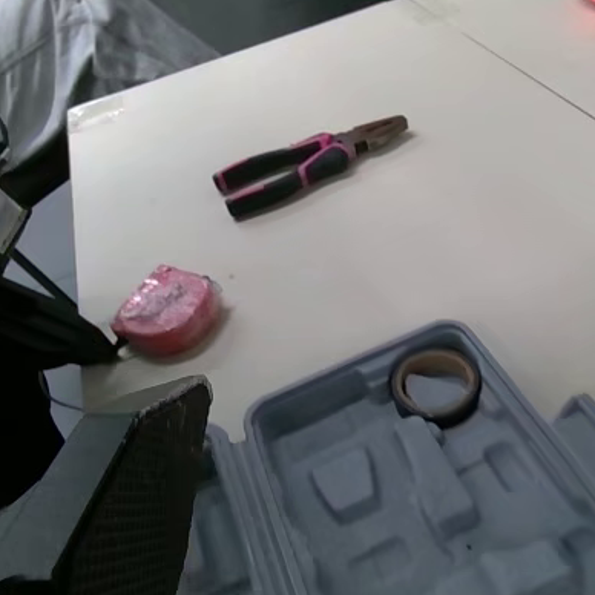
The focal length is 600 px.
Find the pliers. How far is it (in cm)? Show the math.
Location: (322, 157)
Edge pixels: (227, 196), (404, 118)
Span in pixels = sqrt((404 - 227)^2 + (196 - 118)^2) = 193 px
Physical span: about 14.8 cm
Depth = focal length * physical span / span in pixels = 600 * 14.8 / 193 = 46.0 cm
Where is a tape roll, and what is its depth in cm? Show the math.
Location: (439, 361)
Edge pixels: (393, 372), (478, 398)
Span in pixels = sqrt((478 - 393)^2 + (398 - 372)^2) = 89 px
Physical span: about 4.4 cm
Depth = focal length * physical span / span in pixels = 600 * 4.4 / 89 = 29.7 cm
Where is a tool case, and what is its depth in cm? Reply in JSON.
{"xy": [387, 563], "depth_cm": 24.1}
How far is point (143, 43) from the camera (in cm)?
102.4
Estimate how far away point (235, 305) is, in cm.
37.5
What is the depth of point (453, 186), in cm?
41.8
